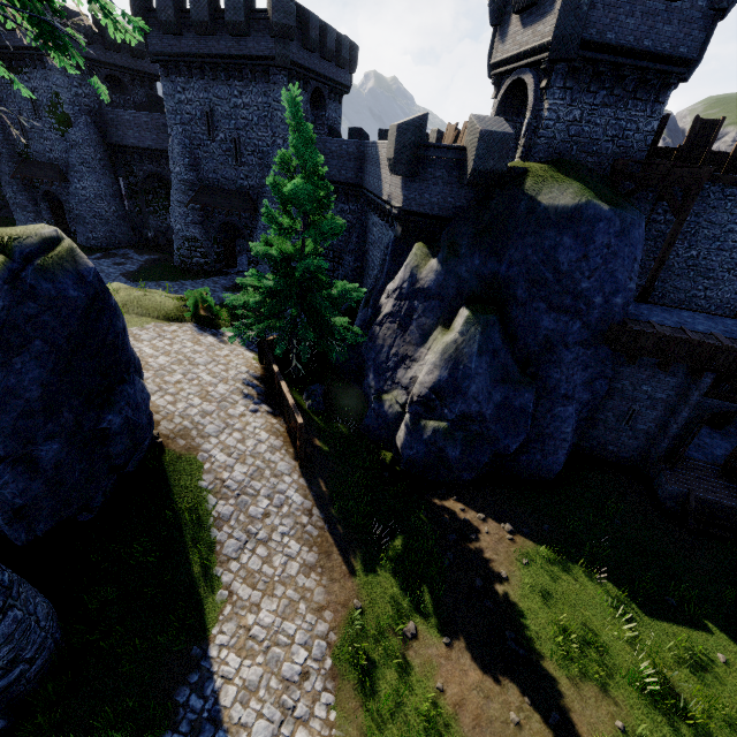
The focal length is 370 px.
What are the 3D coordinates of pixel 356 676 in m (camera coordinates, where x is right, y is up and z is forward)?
(-0.28, -7.14, 8.55)

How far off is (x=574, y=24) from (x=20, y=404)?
18.0 meters

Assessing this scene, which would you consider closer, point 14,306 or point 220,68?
point 14,306

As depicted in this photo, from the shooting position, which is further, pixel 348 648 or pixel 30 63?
pixel 30 63

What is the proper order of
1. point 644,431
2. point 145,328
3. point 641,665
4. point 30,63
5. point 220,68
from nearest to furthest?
point 641,665 < point 644,431 < point 145,328 < point 220,68 < point 30,63

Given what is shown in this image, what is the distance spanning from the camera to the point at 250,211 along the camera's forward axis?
27.2 metres

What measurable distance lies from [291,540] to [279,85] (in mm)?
26677

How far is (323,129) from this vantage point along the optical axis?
97.6 feet

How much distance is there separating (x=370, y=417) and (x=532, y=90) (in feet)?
46.8

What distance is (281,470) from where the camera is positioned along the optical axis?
1209 centimetres

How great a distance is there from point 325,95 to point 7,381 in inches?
1232

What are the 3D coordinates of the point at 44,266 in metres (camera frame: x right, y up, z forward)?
(-5.12, 1.61, 5.82)

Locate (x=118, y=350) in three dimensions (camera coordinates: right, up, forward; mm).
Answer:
(-5666, 404, 8336)

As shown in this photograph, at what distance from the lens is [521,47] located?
1440 cm

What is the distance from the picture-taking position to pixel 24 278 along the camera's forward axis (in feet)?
18.0

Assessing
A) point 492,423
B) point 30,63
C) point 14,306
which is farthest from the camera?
point 30,63

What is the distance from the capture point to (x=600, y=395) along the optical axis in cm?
1407

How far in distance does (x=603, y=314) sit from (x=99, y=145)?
40.8m

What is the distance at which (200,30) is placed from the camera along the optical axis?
2286 cm

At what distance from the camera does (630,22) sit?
12266 mm

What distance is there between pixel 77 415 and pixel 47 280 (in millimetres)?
2631

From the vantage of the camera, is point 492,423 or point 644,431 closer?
point 492,423

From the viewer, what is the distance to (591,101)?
13.7 metres
